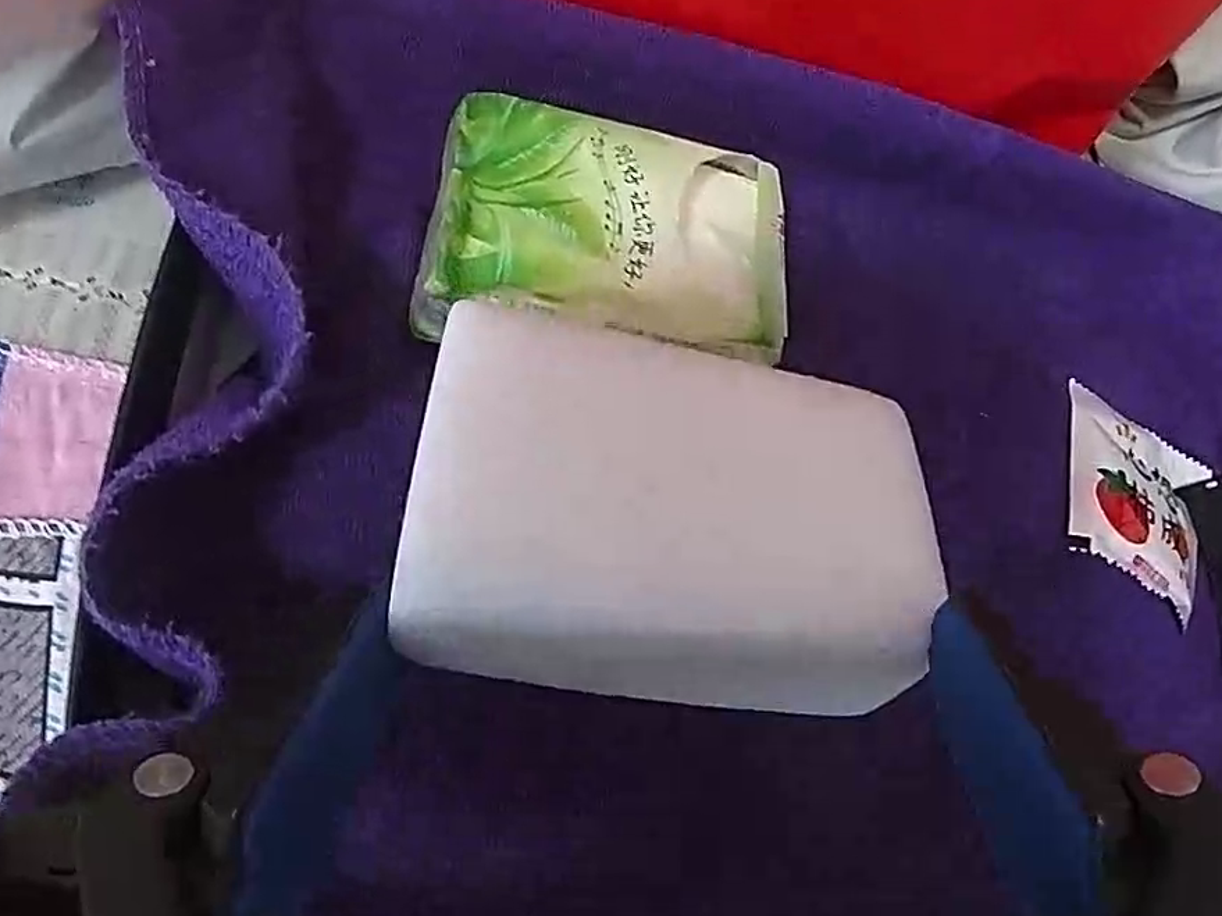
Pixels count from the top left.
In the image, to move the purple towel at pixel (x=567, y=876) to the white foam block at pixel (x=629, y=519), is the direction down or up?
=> Up
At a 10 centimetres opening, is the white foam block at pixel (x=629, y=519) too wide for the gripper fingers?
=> No
